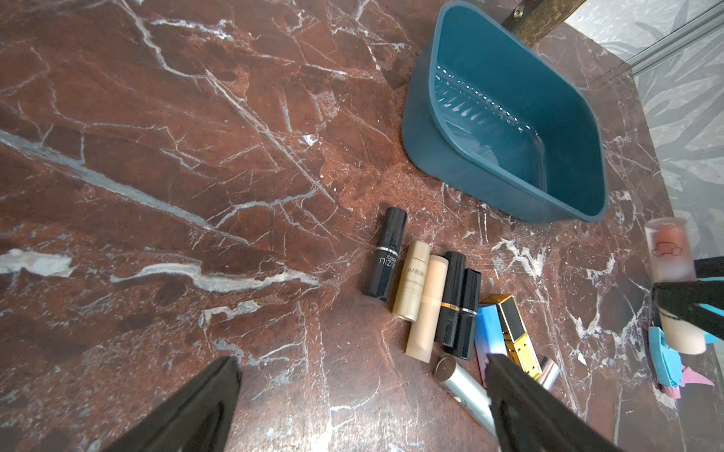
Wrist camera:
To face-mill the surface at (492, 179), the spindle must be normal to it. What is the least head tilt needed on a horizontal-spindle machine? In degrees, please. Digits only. 11
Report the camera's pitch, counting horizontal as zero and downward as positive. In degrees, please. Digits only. 63
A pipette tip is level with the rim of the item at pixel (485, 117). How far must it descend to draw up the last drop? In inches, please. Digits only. 2.5
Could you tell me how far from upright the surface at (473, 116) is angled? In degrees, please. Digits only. 88
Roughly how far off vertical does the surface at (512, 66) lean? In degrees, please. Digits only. 10
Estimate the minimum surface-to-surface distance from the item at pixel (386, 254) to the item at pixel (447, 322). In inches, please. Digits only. 2.0
